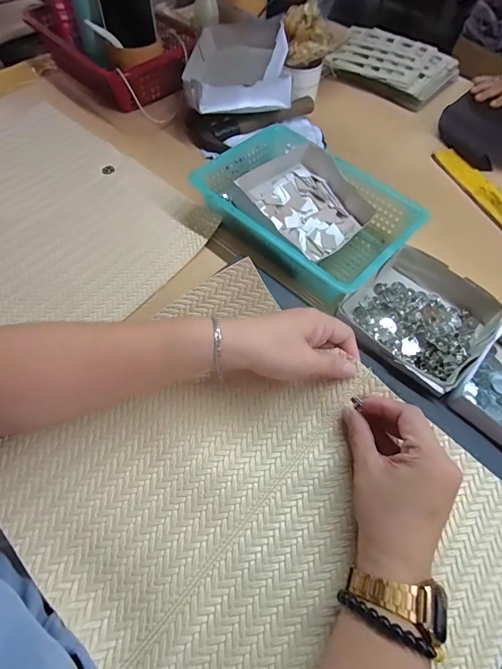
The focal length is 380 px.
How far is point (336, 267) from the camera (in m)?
0.45
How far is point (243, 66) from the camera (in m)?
0.54
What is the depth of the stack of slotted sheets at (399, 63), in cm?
69.8
